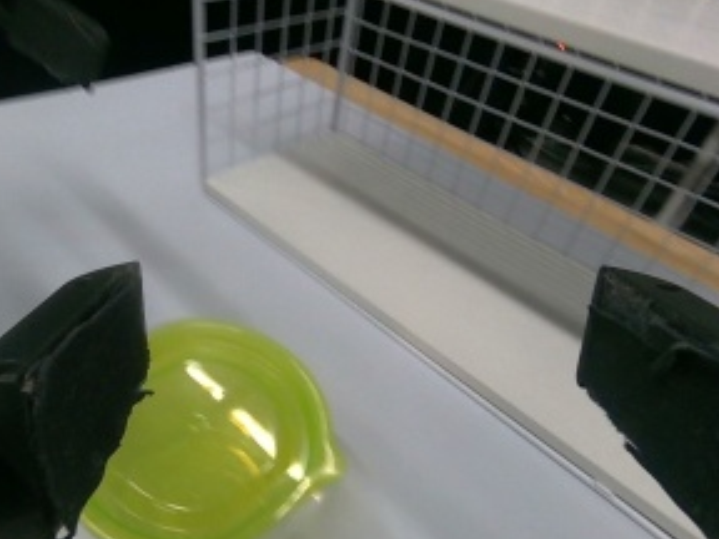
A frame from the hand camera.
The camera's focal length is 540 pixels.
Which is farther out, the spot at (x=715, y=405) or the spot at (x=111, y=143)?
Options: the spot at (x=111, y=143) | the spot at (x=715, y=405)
the spot at (x=111, y=143)
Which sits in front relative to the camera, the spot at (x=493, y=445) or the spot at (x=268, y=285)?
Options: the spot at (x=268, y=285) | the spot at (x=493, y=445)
the spot at (x=493, y=445)
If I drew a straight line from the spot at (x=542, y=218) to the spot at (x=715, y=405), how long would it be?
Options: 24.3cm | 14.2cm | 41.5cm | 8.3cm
41.5cm
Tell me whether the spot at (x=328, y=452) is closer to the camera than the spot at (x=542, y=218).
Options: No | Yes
Yes
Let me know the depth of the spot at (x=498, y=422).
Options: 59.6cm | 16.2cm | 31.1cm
31.1cm
